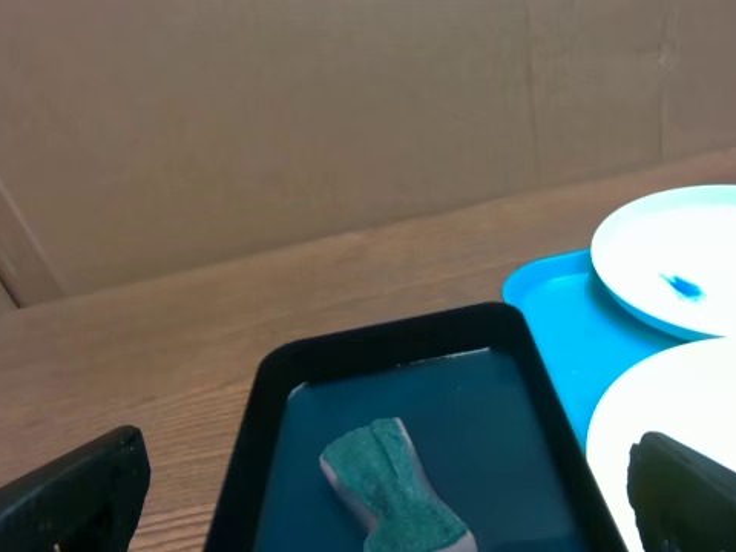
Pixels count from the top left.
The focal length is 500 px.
(1) Which side of the green plate at (727, 414) do I nudge, right or left, so it ends up closer to the middle of the image?
Solution: right
(2) With sorted(objs, key=lambda o: o.x), would the blue plate at (733, 262) appear before or after a detection at the image's centre column?
Solution: after
